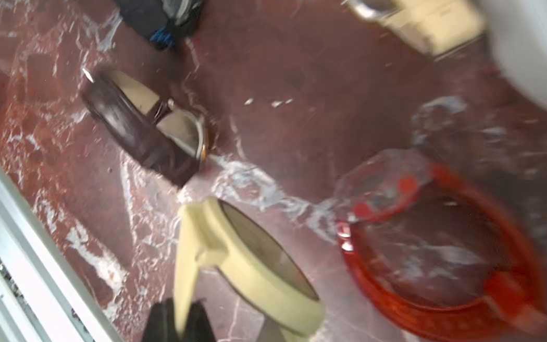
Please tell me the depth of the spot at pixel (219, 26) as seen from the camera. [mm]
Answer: 200 millimeters
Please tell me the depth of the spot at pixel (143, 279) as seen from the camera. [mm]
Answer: 219 millimeters
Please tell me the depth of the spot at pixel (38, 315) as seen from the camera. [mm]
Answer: 232 millimeters
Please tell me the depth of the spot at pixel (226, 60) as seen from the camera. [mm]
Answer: 201 millimeters
